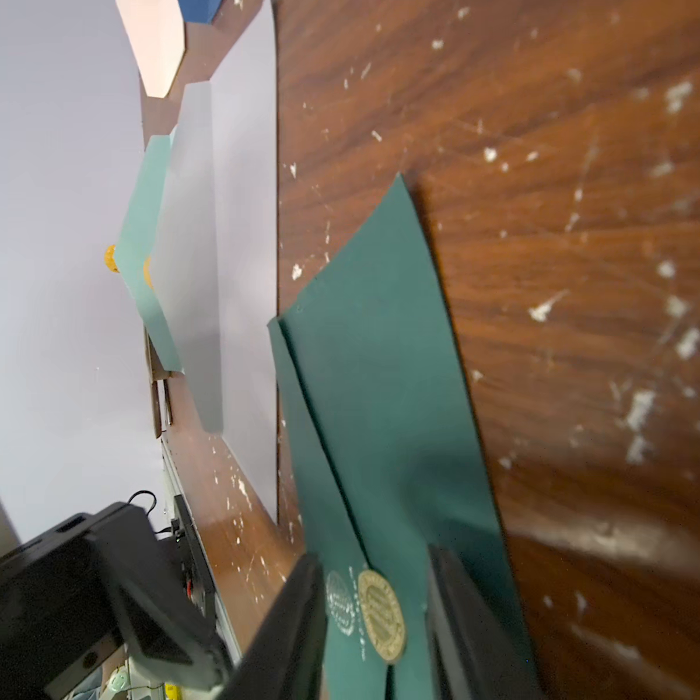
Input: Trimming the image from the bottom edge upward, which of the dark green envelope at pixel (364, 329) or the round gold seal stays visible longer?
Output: The dark green envelope
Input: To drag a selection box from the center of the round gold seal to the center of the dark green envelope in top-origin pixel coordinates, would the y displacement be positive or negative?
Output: Negative
